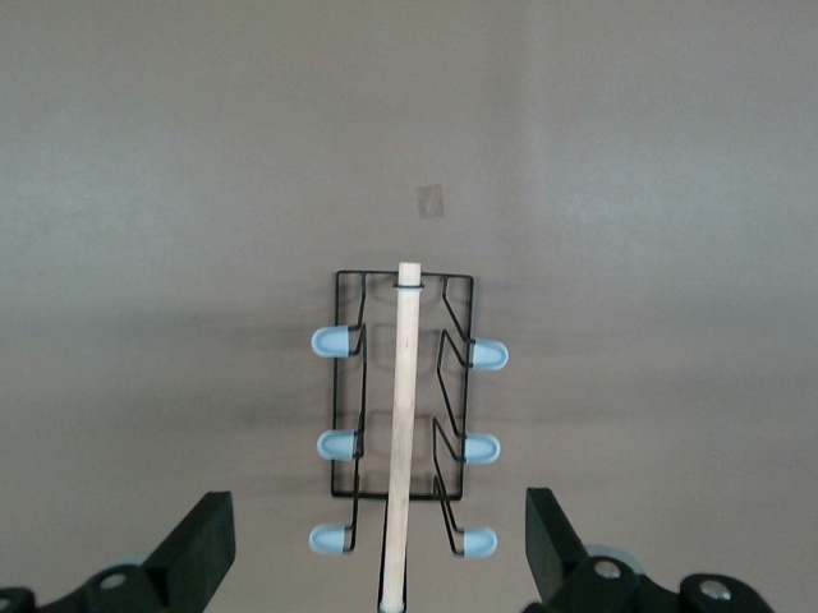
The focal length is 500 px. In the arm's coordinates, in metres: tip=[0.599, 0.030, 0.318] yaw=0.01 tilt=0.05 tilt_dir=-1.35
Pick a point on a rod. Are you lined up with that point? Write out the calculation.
Rod: at (407, 271)
Spot straight below the gripper: (394, 379)
Error right in the image: about 0.010 m
Error up in the image: about 0.068 m
Image right, in the arm's axes = (cos(yaw), sin(yaw)) = (cos(0.01), sin(0.01)) = (1.000, 0.010)
Image up, in the arm's axes = (-sin(yaw), cos(yaw)) = (-0.010, 1.000)
Move = error right * image right + error up * image up = 0.010 * (1.000, 0.010) + 0.068 * (-0.010, 1.000) = (0.009, 0.068) m
Target = tip + move = (0.599, 0.030) + (0.009, 0.068) = (0.608, 0.098) m
Distance to move = sqrt(0.009^2 + 0.068^2) = 0.069 m
Lined up (within 0.02 m)? 0.069 >= 0.02, so no
